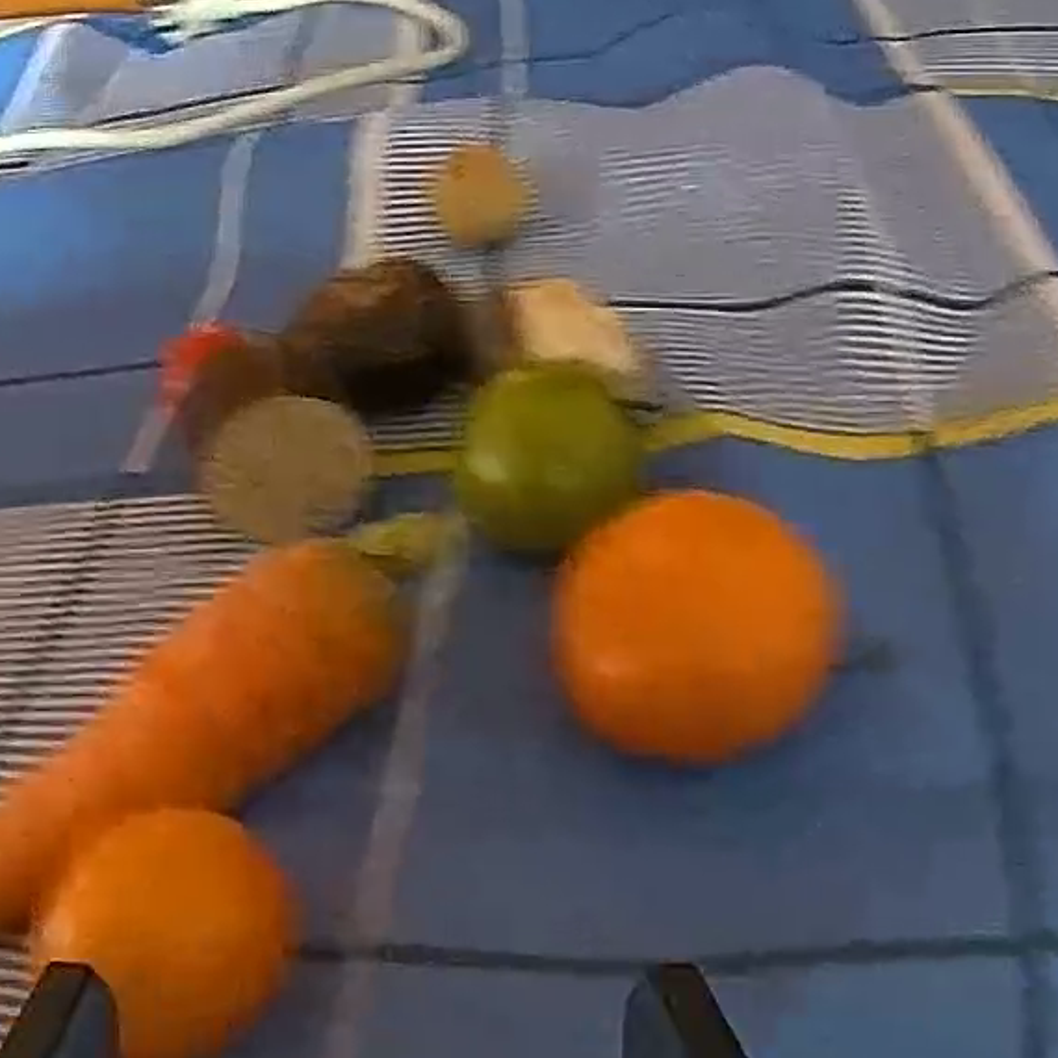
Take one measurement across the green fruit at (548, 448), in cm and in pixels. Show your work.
True size ~ 3.3 cm
Endpoints: (463, 511), (615, 399)
Apparent size = sqrt((615 - 463)**2 + (511 - 399)**2) = 189 px
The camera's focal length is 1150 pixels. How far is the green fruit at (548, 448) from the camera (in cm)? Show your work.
Distance = focal length * true size / apparent size = 1150 * 3.3 / 189 = 20.1 cm
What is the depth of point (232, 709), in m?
0.172
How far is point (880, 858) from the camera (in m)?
0.147
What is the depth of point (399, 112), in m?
0.308
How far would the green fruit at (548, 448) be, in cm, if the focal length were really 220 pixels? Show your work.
Distance = focal length * true size / apparent size = 220 * 3.3 / 189 = 3.8 cm
